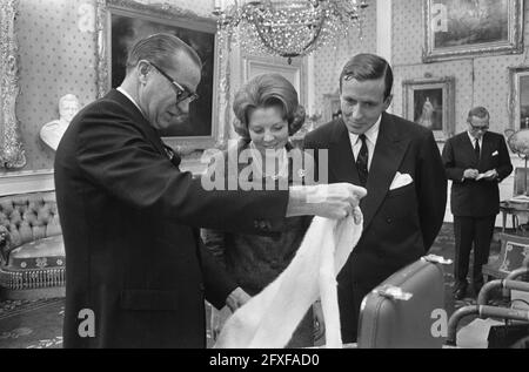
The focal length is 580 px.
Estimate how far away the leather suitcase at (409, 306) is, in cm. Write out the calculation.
Edges: (359, 315), (448, 315)
Real size ≈ 21.1 cm
Size in pixels = 448 - 359 = 89 px
Distance = focal length × real size / size in pixels = 580 × 21.1 / 89 = 137.5 cm
